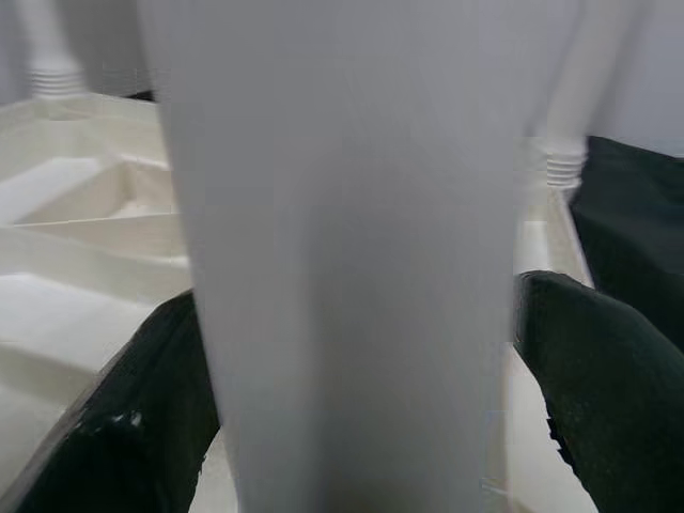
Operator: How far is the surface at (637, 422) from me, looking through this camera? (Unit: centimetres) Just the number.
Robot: 6.2
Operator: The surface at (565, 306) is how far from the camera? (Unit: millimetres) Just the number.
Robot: 76
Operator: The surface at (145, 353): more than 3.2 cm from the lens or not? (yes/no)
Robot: Yes.
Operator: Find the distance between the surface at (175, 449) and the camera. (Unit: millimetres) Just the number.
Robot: 63
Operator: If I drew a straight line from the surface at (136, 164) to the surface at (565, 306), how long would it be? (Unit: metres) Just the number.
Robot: 0.313
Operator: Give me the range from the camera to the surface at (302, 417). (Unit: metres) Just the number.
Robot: 0.062
